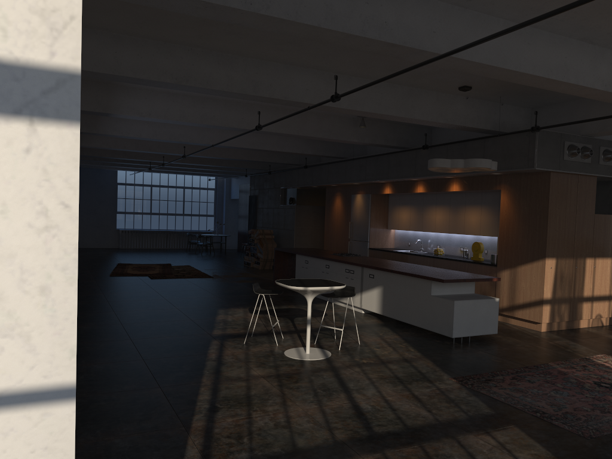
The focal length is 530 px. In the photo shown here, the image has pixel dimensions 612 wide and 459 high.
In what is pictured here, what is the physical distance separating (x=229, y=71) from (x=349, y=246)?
8.04 m

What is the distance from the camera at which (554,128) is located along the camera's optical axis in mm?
9406

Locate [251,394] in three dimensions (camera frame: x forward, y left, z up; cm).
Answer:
(536, 77, -155)

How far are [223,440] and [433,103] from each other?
6514 mm

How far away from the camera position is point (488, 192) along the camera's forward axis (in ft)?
35.4

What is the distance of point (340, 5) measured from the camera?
184 inches

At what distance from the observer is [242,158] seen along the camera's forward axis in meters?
16.3

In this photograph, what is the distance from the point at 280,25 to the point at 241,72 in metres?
2.78

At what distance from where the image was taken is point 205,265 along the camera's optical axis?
17.9m

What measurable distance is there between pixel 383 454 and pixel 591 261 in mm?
6943

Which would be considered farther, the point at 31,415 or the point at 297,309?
the point at 297,309

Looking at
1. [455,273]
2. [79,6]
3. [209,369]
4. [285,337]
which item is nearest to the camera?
[79,6]

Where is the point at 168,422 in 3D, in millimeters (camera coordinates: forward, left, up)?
(4557, 1379, -1565)

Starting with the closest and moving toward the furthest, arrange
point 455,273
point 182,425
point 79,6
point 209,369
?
1. point 79,6
2. point 182,425
3. point 209,369
4. point 455,273

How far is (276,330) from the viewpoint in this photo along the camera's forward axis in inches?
328

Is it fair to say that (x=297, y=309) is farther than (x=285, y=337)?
Yes

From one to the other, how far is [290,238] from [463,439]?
1298 cm

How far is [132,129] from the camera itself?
12.1 meters

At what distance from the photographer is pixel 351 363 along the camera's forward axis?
661 centimetres

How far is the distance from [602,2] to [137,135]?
32.6ft

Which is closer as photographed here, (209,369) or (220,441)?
(220,441)

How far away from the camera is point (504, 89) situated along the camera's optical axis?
8498mm

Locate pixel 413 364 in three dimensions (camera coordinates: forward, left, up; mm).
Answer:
(6659, -1068, -1558)
